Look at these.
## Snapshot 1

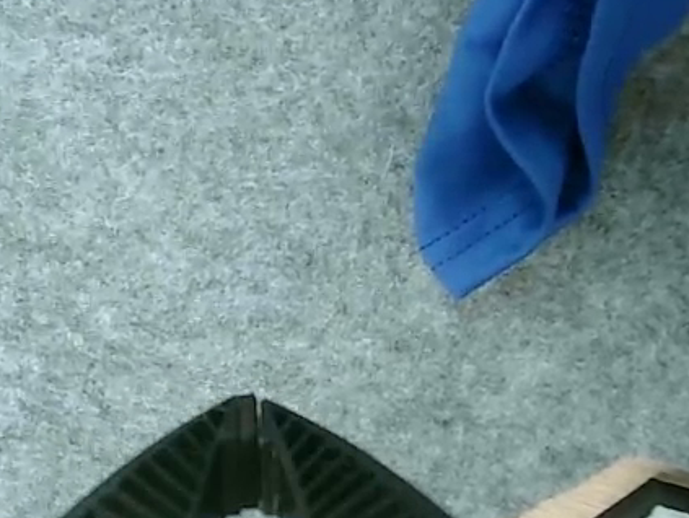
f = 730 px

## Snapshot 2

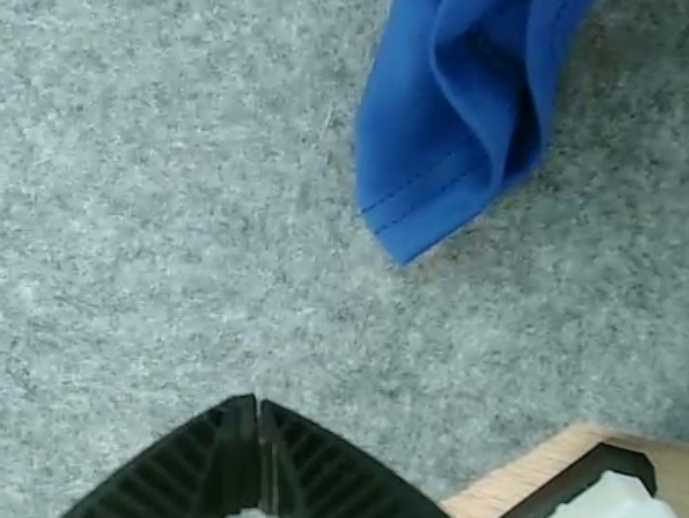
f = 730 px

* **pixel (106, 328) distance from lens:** 198 mm
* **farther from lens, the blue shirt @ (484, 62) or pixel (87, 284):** pixel (87, 284)
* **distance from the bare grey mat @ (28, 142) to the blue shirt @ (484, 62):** 113 mm
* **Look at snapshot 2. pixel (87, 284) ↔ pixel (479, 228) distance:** 105 mm
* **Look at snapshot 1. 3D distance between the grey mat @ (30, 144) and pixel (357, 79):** 92 mm
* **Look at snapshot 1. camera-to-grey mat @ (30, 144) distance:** 202 mm
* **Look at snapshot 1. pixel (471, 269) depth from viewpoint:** 190 mm
